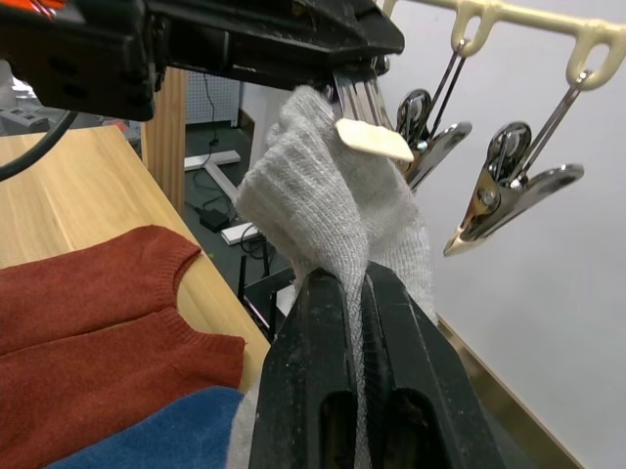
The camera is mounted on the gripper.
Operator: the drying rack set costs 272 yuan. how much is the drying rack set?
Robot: the drying rack set costs 272 yuan.
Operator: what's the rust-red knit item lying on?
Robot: a light wooden table
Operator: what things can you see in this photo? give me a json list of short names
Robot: ["grey knit fabric", "black gripper fingers", "metal clips", "cream hanging rack", "rust-red knit item", "blue fabric", "wooden table", "black cable", "white wall"]
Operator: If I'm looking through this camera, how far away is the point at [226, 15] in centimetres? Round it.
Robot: 10
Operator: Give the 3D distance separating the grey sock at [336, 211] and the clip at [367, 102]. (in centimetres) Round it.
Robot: 4
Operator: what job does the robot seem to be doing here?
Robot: it seems to be hanging a piece of grey knit fabric from a clip on a rack.
